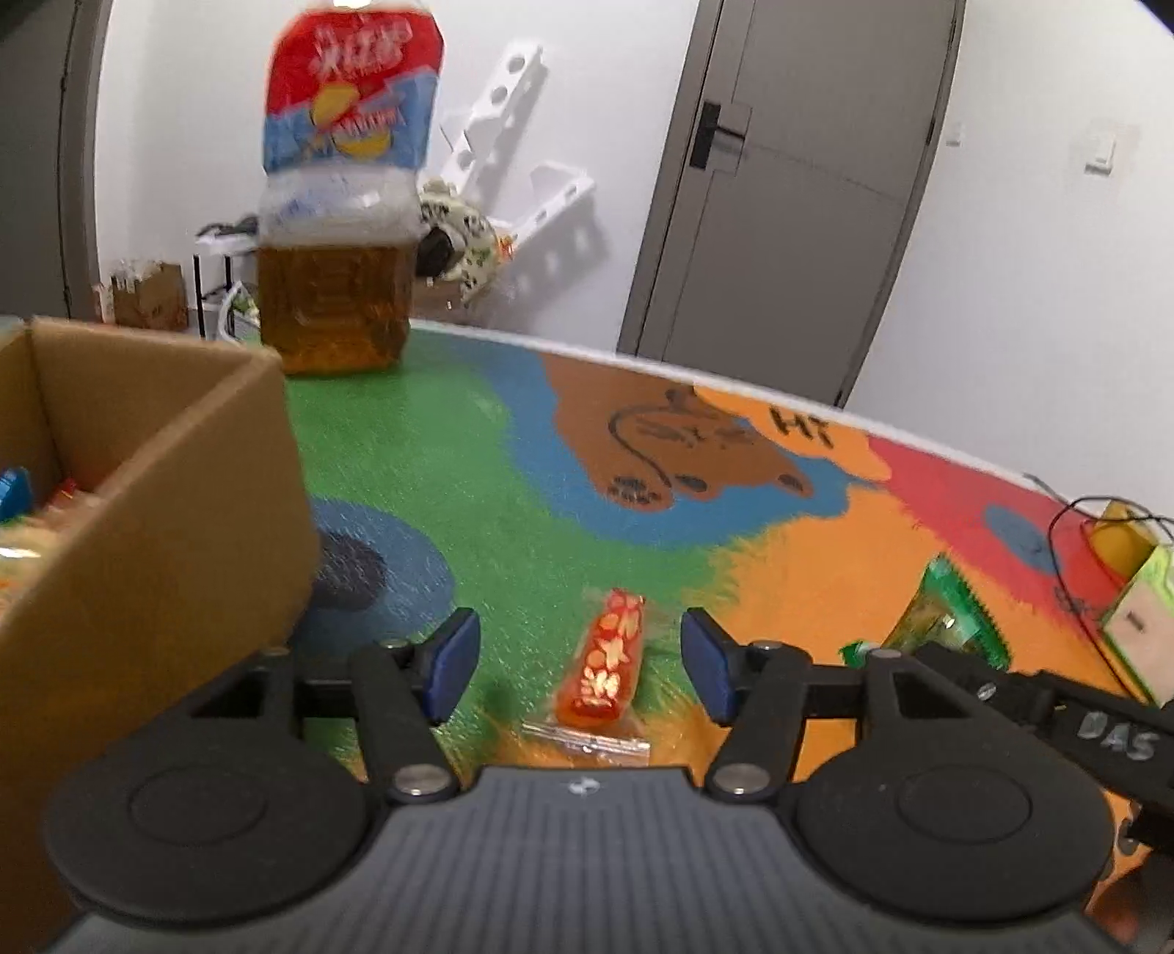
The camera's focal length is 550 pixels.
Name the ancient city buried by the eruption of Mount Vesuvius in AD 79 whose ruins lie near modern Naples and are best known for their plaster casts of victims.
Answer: Pompeii
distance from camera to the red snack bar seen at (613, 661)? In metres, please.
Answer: about 0.155 m
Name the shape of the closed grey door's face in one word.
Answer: Rectangular
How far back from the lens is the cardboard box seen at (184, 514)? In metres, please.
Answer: about 0.095 m
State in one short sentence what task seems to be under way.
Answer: The gripper seems to be picking up small wrapped items from the table, perhaps to put them in the box.
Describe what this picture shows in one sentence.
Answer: A black gripper reaches toward a small red wrapped item on a colourfully painted table, with a cardboard box on the left, a large bottle of amber liquid behind and a grey door in the background.
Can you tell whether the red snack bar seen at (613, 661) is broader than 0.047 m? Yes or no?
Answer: no
